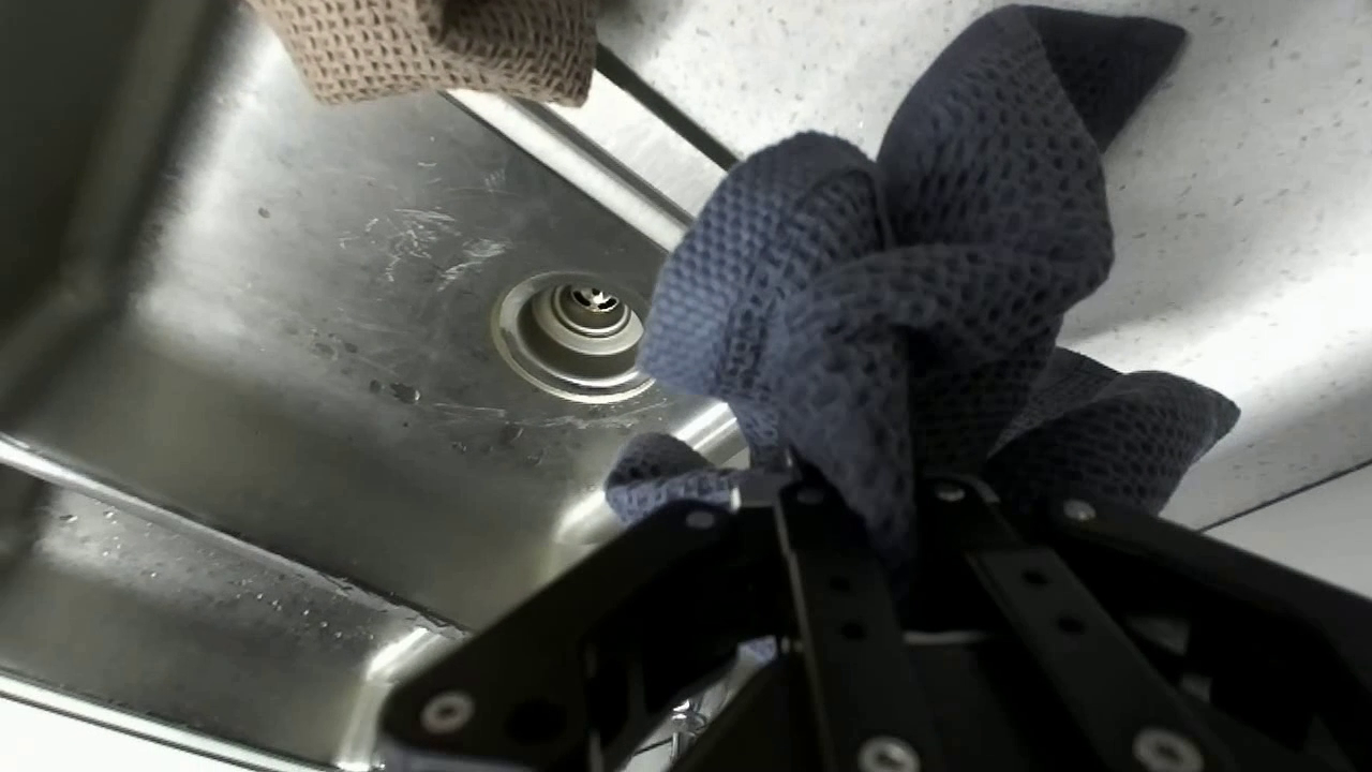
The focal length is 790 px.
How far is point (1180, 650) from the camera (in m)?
0.108
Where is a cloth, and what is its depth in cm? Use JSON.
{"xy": [373, 49], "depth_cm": 20.0}
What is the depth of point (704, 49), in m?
0.247
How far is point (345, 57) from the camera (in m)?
0.209
